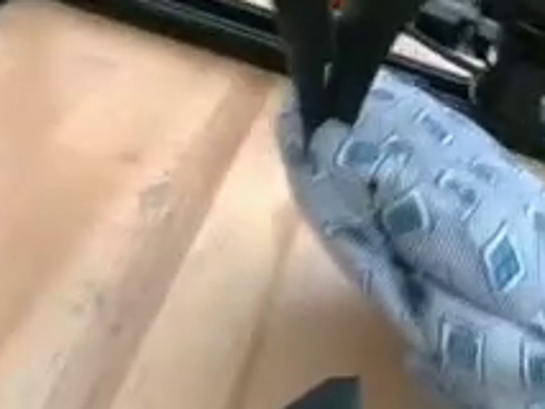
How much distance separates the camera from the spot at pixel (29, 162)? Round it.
45 centimeters
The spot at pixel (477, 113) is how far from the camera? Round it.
62 centimeters
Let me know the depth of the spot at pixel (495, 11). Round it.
59 centimeters
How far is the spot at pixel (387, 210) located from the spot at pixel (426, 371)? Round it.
6 centimeters
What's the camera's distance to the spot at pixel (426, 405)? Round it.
36 centimeters
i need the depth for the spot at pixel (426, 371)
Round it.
29 centimeters
